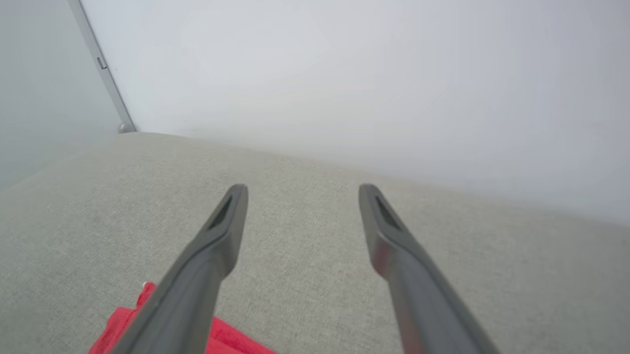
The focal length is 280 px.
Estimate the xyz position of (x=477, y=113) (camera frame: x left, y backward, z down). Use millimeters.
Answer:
(-289, -511, -114)

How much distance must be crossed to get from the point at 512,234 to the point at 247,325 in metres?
0.326

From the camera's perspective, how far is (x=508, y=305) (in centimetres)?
26.8

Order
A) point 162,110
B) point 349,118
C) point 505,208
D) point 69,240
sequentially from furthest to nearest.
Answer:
point 162,110, point 349,118, point 505,208, point 69,240

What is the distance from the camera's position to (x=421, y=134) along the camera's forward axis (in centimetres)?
57.0

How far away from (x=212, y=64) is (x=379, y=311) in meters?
0.662

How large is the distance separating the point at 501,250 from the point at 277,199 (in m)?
0.281

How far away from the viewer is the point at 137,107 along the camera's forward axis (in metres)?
0.906

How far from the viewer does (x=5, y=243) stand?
33.3cm

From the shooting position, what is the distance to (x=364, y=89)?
56.6cm

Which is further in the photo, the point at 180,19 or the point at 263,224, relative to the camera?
the point at 180,19

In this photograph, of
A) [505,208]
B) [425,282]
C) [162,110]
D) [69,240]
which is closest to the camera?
[425,282]

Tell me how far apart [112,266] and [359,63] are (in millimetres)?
510

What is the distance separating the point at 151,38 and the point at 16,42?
1.058ft

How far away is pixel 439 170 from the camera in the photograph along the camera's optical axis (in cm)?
59.6

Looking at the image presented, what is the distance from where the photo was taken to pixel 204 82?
0.725m

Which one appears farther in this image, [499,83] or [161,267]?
[499,83]

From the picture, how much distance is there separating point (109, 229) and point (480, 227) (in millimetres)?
477

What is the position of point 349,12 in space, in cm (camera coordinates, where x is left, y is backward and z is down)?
(-6.2, -49.9, -29.3)

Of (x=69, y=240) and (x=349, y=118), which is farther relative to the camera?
(x=349, y=118)

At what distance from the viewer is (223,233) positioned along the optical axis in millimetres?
82

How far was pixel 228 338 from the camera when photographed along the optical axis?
0.766 feet

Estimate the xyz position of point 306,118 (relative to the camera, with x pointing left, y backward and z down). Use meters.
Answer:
(0.019, -0.656, -0.137)
